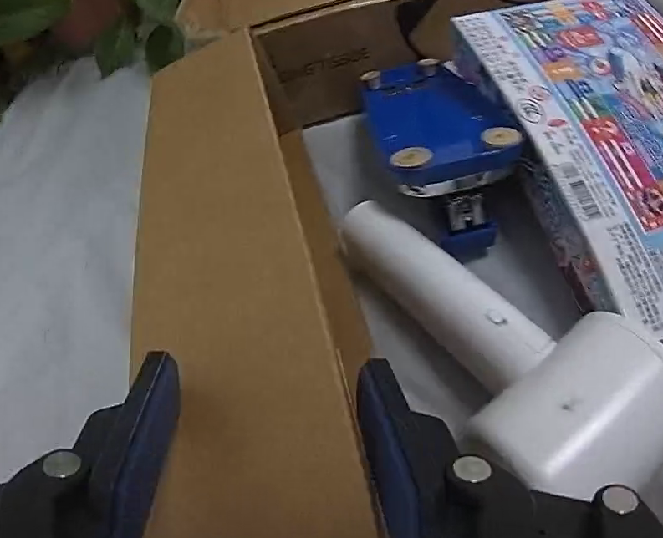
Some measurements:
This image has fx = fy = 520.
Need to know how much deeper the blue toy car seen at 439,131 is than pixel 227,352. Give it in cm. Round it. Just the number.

8

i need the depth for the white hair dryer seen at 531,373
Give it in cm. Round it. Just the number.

14

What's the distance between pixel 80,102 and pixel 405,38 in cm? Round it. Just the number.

33

